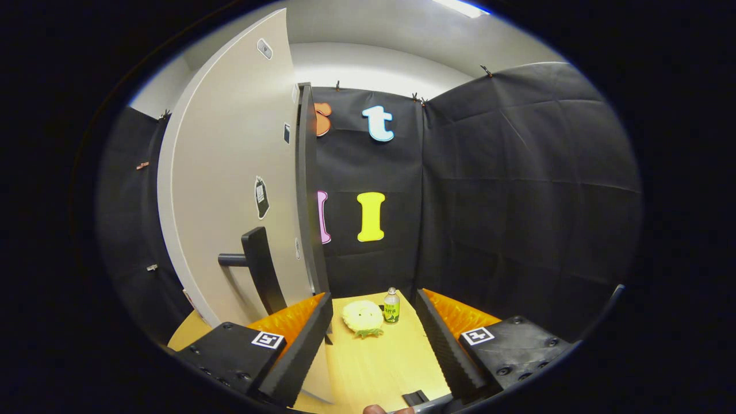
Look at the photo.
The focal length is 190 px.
> Which of the two, point [303, 185] or point [323, 179], is further from the camera?
Point [323, 179].
> what is distance of point [334, 209] to the camera
Approx. 39.1 inches.
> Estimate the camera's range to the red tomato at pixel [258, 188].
No red tomato in view.
> At which pixel can you see any cloth, and how far away, in inches?
[517, 190], 22.1 inches
